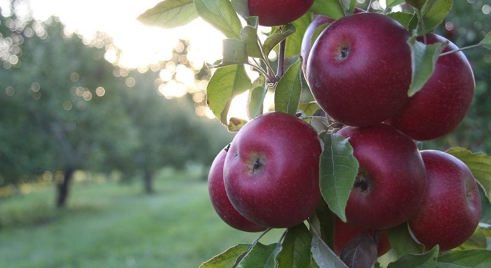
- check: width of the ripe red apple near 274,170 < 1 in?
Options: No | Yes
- No
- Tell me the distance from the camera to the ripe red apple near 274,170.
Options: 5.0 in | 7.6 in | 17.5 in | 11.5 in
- 17.5 in
